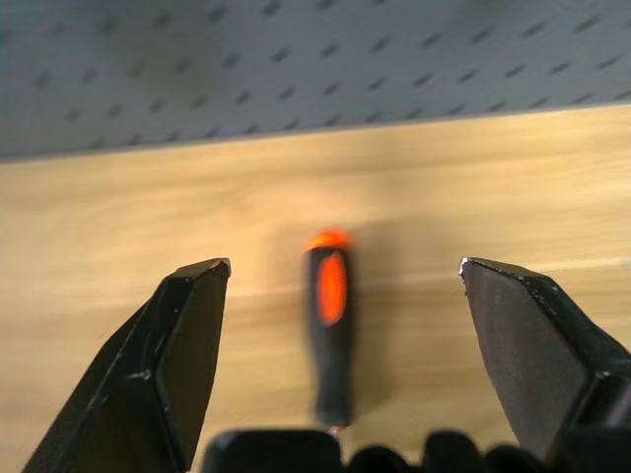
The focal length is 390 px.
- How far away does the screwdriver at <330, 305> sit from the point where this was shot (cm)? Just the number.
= 17.7
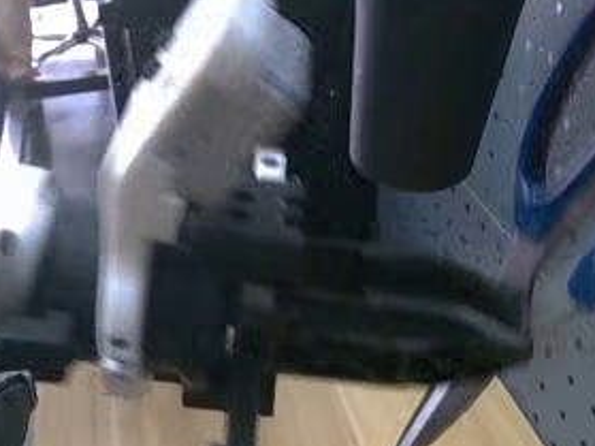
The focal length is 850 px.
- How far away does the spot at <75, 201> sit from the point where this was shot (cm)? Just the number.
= 24.8
